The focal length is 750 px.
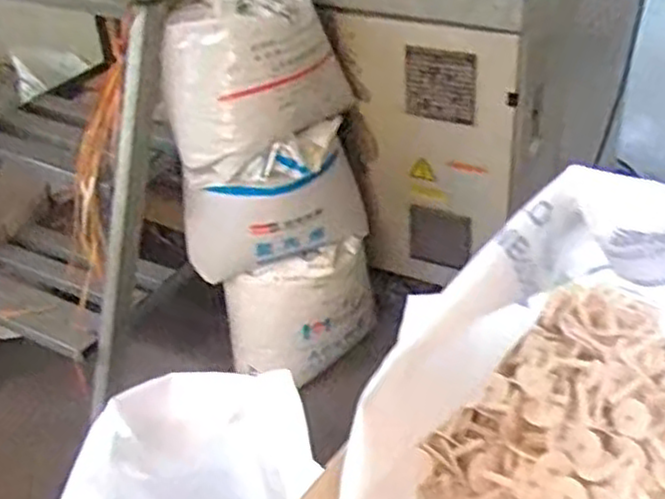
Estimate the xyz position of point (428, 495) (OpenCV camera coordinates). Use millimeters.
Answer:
(86, 221, 668)

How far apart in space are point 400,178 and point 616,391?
0.876m

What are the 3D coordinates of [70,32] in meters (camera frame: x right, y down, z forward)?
(-0.469, -0.388, 1.357)

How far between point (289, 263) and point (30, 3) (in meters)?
0.648

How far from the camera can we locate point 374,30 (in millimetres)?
1285

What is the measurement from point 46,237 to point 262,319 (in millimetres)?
497

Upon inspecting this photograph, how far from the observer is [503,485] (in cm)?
65.6

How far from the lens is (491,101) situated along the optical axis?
1332 mm

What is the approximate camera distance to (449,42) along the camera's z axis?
1.277m

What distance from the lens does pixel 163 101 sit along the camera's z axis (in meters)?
1.204

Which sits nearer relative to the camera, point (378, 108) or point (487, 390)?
point (487, 390)

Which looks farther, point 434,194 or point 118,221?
point 434,194

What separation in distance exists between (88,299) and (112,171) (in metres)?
0.275

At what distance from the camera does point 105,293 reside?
1.391m

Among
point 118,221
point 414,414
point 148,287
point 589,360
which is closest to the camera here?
point 414,414

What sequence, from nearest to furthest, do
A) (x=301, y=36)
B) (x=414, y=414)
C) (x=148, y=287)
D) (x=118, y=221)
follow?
(x=414, y=414) → (x=301, y=36) → (x=118, y=221) → (x=148, y=287)

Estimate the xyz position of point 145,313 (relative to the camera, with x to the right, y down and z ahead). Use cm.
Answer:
(-36.8, 12.6, 147.2)

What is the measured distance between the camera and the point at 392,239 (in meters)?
1.578

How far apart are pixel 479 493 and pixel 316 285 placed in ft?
3.009

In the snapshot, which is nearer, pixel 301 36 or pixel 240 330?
pixel 301 36

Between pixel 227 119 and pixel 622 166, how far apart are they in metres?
1.354

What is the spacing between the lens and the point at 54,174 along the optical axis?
1.519 meters

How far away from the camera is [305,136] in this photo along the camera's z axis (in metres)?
1.297
